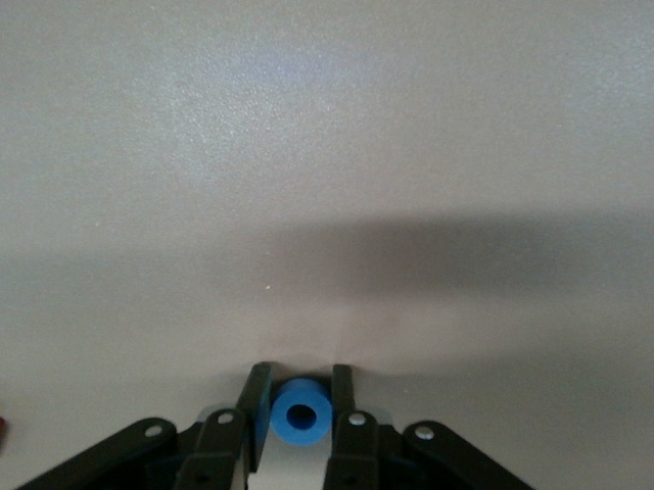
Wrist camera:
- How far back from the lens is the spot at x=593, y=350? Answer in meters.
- 0.148 meters.
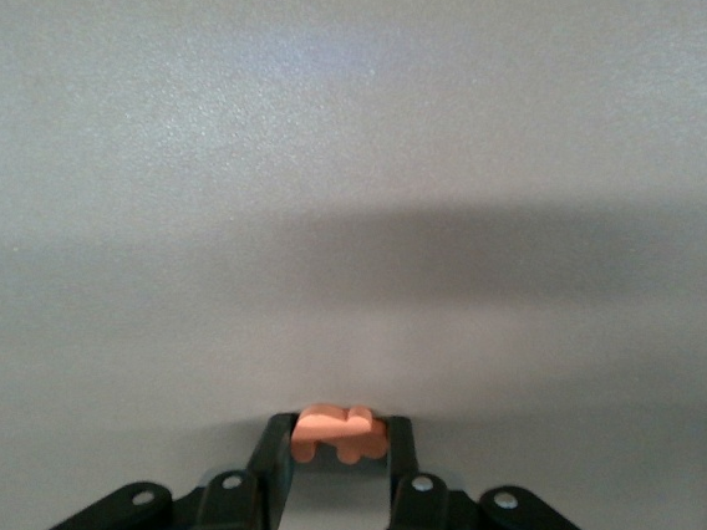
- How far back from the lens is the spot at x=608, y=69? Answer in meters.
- 0.133 meters.
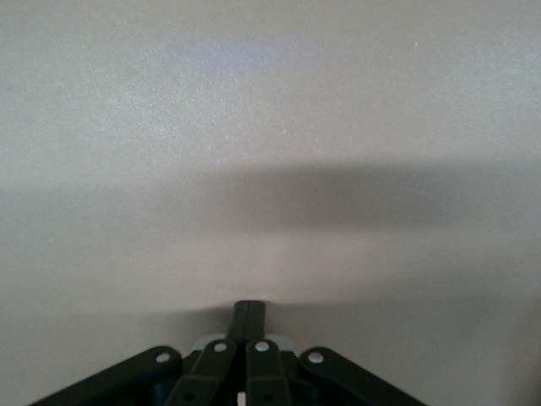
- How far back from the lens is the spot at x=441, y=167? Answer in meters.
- 0.146 meters.
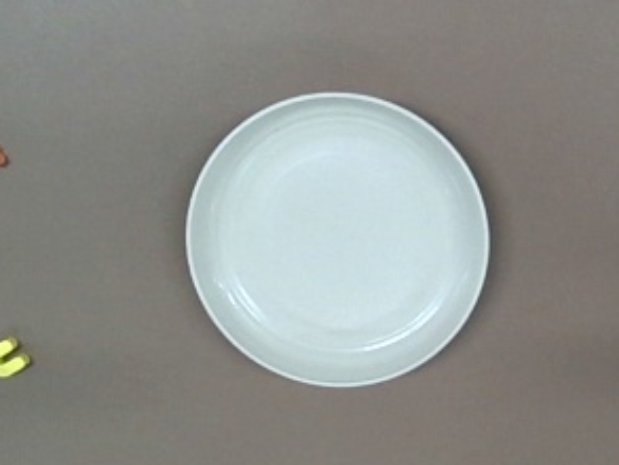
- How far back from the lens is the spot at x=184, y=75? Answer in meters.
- 0.561 meters.
